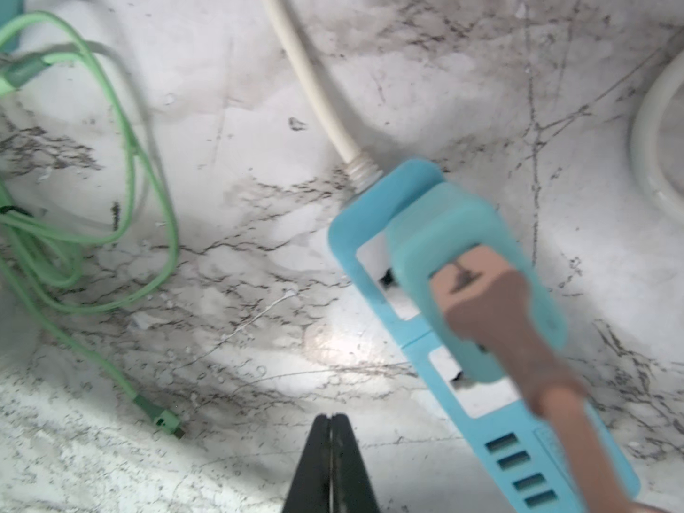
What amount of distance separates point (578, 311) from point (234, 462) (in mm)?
214

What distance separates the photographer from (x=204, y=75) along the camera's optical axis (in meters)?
0.14

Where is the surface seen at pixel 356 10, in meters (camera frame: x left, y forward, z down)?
(-0.005, 0.127, -0.092)

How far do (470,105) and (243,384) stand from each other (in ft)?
0.59

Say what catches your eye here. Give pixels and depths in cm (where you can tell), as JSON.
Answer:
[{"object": "blue power strip", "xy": [478, 373]}, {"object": "pink cable", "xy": [501, 325]}, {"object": "light blue adapter", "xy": [454, 237], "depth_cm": 6.8}]

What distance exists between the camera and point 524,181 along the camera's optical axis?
0.440 feet

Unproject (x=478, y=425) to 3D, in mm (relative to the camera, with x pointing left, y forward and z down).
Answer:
(-57, 135, 66)

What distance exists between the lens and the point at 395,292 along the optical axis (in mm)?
125

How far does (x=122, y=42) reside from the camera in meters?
0.14

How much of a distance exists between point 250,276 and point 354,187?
0.07m

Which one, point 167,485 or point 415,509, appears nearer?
point 415,509

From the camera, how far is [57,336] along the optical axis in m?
0.20

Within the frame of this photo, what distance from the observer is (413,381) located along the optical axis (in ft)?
0.55

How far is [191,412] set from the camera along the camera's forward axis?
0.659ft

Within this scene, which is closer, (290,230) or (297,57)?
(297,57)

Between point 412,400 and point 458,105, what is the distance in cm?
13.7

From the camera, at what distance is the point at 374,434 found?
18.2 cm

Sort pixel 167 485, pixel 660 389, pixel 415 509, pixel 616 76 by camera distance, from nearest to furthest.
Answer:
pixel 616 76, pixel 660 389, pixel 415 509, pixel 167 485
